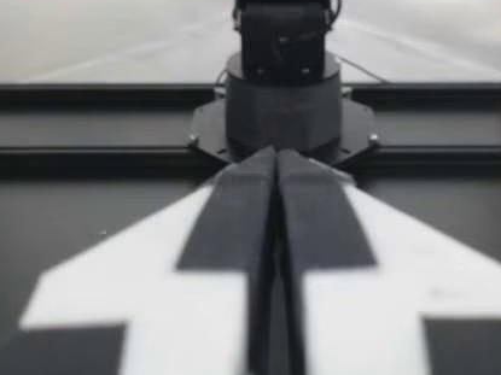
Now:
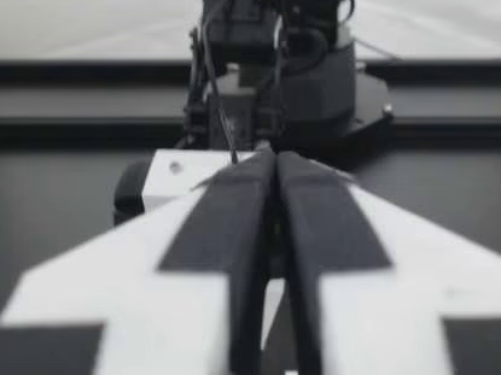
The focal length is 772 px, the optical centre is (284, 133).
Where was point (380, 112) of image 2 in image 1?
[366, 141]
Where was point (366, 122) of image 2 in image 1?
[352, 152]
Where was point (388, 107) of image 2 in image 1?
[374, 136]
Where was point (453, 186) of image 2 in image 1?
[438, 217]
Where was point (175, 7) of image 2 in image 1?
[162, 30]
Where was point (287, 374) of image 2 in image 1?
out of view
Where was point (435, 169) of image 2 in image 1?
[420, 199]
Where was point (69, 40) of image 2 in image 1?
[56, 63]
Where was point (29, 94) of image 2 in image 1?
[16, 120]
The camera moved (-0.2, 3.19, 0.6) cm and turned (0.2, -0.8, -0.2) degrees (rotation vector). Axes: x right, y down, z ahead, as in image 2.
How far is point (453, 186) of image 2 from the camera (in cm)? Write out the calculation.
Match in image 1: (438, 217)
Lens distortion: small
Corrected for the turn = (438, 217) rotated by (-0.2, 0.8, 0.2) degrees = (449, 221)
Disparity in y = 221 − 186 = 35 px
Pixels from centre = 221 − 133 = 88 px
Depth = (focal length × move down − pixels from centre × move ahead) ÷ disparity = (772 × 3.19 − 88 × 0.6) ÷ 35 = (2462.68 − 52.8) ÷ 35 = 2409.88 ÷ 35 = 68.9 cm
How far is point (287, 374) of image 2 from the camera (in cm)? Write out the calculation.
Match in image 1: out of view, so can't triangulate
Estimated depth ≈ 48.2 cm
